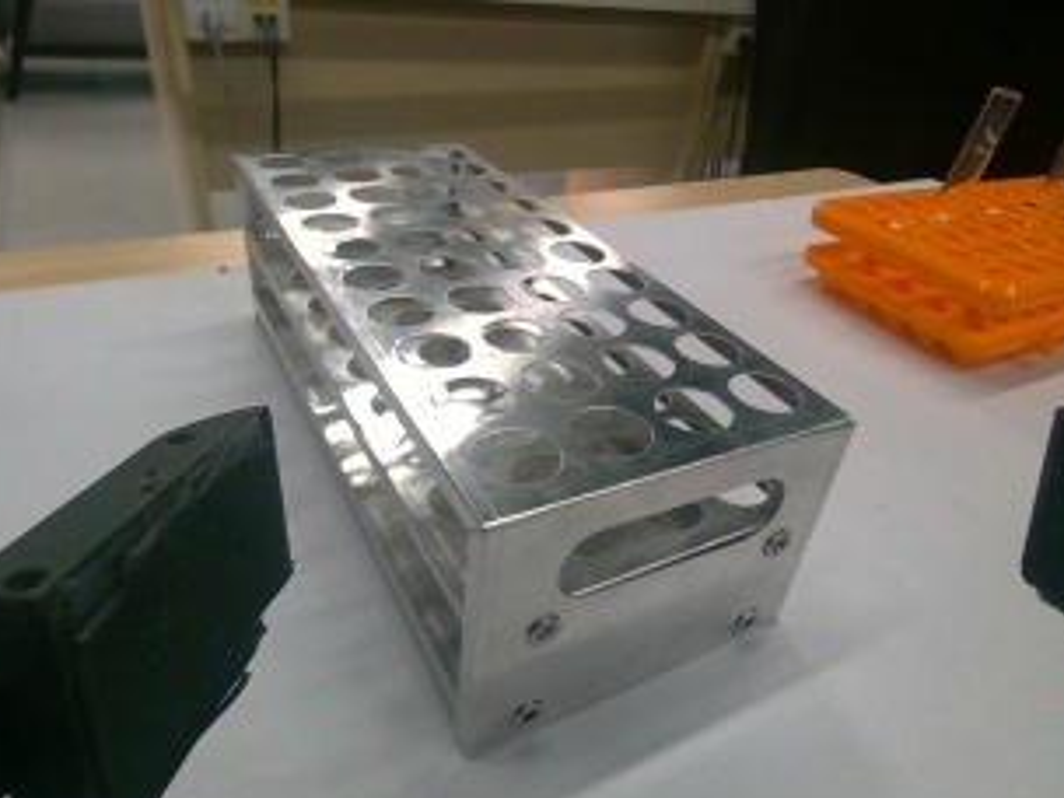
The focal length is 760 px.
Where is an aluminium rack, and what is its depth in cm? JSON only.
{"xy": [533, 369], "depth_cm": 19.1}
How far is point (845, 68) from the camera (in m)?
1.443
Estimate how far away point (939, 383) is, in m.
0.363
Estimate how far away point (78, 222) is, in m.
2.109
